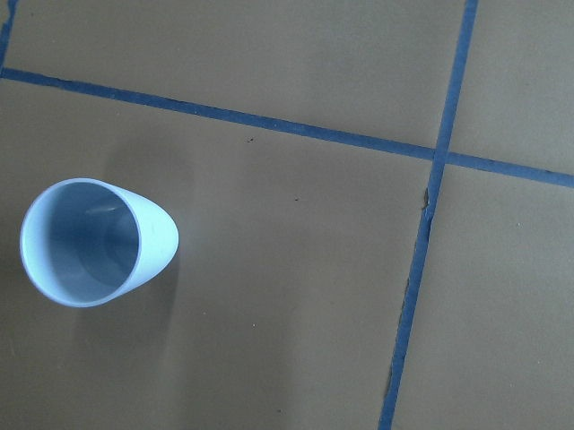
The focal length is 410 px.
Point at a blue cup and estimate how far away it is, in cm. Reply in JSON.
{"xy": [89, 240], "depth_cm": 32.3}
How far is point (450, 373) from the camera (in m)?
0.337
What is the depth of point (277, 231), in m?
0.351
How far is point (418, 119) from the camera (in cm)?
34.7
